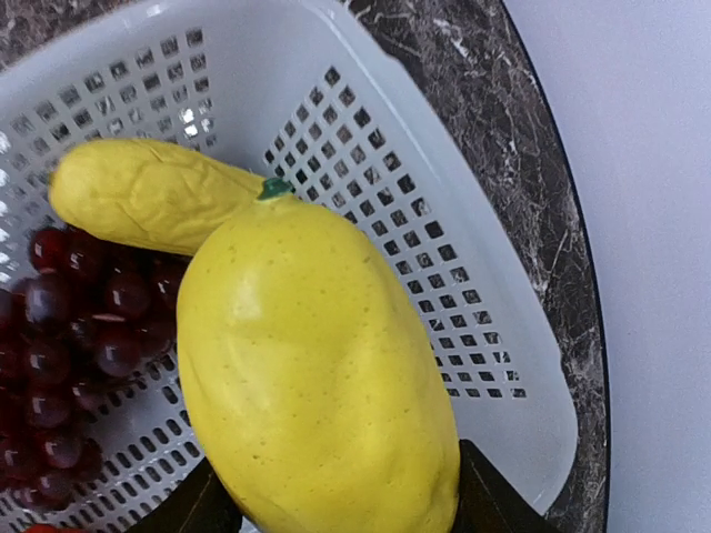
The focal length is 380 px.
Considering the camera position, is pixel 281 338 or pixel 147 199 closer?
pixel 281 338

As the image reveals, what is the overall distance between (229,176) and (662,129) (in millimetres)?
336

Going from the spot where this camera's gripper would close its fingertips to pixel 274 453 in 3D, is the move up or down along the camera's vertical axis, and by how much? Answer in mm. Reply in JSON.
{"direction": "up", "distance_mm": 20}

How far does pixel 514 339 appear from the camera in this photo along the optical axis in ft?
0.465

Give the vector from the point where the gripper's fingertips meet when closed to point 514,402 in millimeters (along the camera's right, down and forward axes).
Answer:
(77, 9, 60)

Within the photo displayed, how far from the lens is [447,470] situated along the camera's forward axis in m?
0.072

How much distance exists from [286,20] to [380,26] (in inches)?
6.57

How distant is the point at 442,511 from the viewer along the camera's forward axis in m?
0.072

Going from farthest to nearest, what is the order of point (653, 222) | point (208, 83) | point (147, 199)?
1. point (653, 222)
2. point (208, 83)
3. point (147, 199)

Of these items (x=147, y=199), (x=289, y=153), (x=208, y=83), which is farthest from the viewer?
(x=289, y=153)

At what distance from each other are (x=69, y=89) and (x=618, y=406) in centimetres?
48.9

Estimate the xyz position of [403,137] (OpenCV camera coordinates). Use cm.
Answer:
(2.1, -4.7, 13.2)

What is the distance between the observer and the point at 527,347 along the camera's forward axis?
0.140 meters

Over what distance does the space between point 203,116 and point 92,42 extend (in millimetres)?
72

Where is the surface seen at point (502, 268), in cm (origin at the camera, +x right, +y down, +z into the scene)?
(5.9, 0.0, 13.5)

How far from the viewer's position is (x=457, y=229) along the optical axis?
0.137 meters

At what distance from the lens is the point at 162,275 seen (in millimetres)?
153

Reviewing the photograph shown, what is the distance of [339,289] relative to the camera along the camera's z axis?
0.223 feet

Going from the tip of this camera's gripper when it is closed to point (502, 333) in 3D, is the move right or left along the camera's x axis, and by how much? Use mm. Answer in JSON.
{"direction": "right", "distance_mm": 64}

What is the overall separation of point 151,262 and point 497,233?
0.146 meters

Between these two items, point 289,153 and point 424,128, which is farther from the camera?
point 289,153

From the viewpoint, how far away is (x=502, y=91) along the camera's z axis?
28.9cm

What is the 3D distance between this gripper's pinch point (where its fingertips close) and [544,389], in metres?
0.096

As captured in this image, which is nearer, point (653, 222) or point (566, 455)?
point (566, 455)

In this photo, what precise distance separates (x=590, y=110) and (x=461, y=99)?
0.145 meters

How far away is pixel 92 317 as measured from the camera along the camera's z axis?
5.00 inches

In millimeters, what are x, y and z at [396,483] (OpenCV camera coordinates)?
(9, 40, 63)
